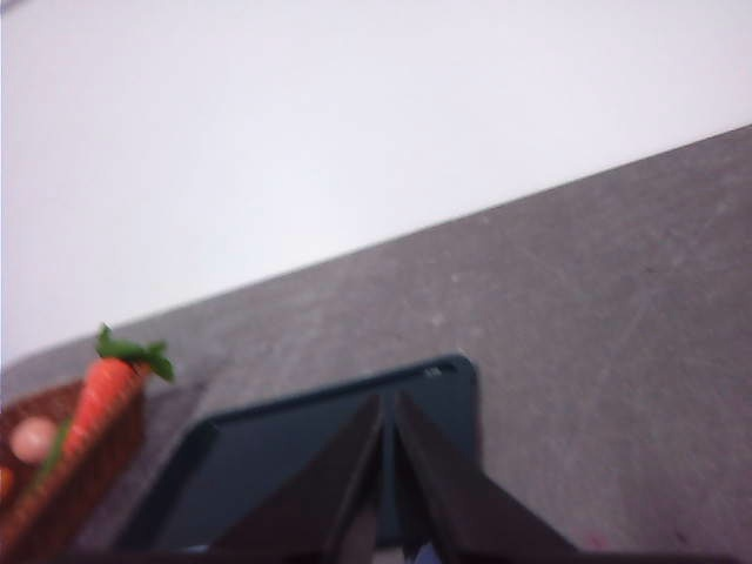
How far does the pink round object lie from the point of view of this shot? 508mm
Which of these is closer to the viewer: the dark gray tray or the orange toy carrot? the dark gray tray
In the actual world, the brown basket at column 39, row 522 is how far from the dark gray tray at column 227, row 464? 130mm
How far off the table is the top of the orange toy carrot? 87mm
